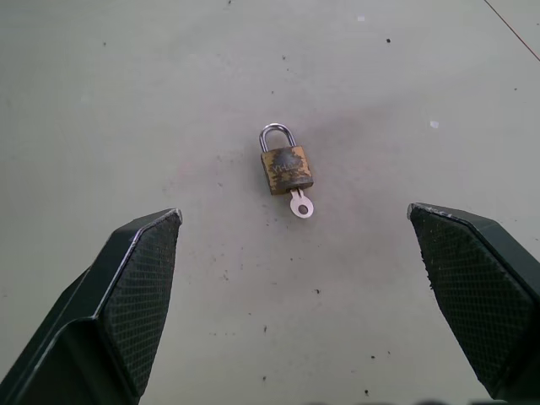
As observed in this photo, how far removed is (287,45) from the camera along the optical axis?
0.230 meters

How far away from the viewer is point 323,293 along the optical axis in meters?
0.161

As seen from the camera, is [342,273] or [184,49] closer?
[342,273]

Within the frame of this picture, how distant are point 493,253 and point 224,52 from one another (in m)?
0.208

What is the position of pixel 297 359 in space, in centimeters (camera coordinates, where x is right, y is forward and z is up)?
(1.4, 14.6, -6.9)

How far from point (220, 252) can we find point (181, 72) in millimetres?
125

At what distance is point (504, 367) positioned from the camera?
64mm

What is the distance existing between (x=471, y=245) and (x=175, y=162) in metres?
0.158

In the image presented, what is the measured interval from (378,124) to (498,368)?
16.3 cm

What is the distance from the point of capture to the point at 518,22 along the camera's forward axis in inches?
9.67

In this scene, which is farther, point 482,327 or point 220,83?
point 220,83

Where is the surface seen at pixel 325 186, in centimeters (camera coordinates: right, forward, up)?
(3.3, 18.7, 0.9)

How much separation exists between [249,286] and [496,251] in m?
0.116

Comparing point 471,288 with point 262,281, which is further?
point 262,281

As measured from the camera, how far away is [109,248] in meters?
0.071

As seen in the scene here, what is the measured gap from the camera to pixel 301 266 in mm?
169

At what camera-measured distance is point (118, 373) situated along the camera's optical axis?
2.48 inches

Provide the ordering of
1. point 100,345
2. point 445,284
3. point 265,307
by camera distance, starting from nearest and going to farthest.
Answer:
1. point 100,345
2. point 445,284
3. point 265,307

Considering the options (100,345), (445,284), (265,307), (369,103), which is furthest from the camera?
(369,103)

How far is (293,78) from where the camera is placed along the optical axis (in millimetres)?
219

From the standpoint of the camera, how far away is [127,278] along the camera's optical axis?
0.066m

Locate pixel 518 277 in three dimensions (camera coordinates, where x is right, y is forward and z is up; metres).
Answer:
(0.047, 0.061, -0.014)

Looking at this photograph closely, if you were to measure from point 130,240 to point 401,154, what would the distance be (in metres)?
0.169
